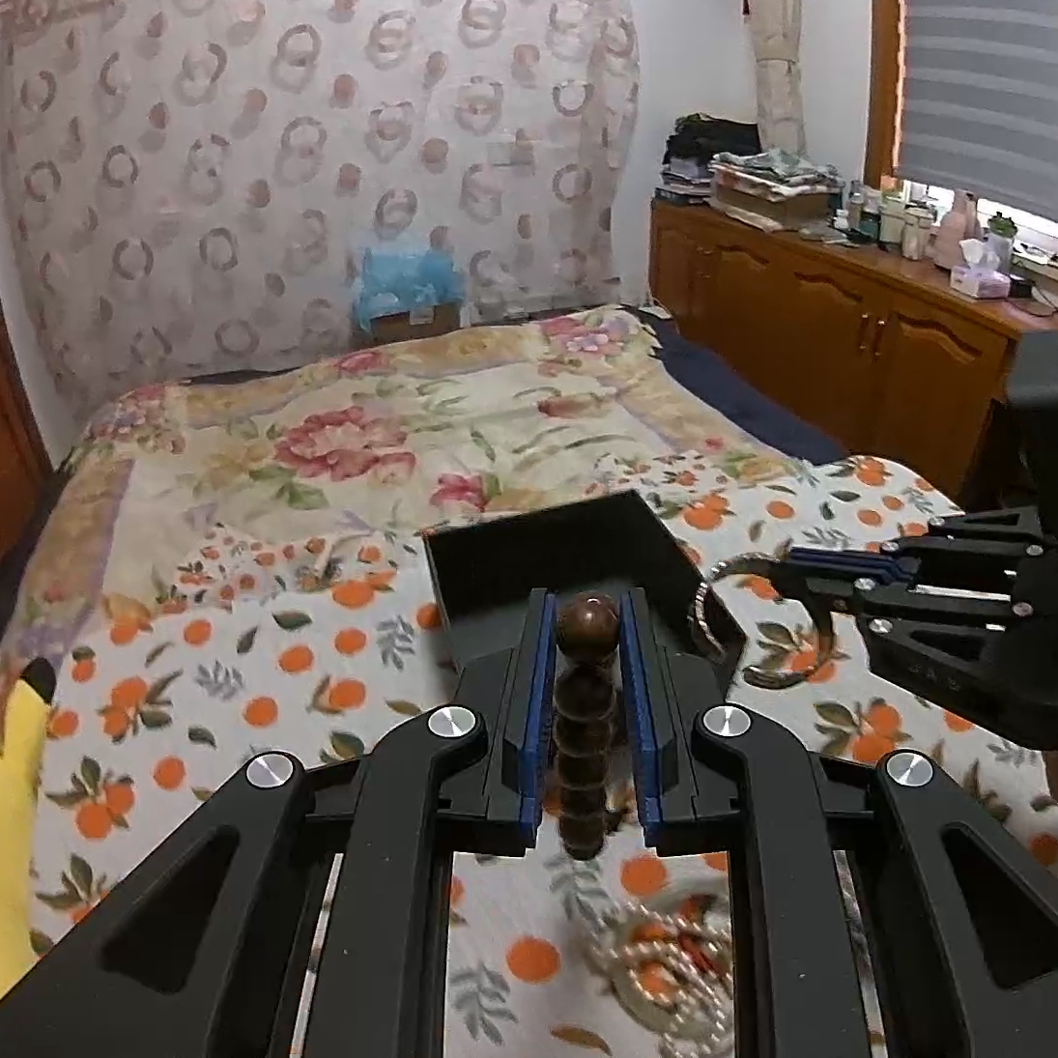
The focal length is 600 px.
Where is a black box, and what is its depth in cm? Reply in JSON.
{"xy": [608, 545], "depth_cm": 36.3}
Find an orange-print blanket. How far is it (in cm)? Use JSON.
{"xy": [167, 702], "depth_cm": 26.0}
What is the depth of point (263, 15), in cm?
127.9
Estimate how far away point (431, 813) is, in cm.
6.3
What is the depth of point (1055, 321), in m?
1.11
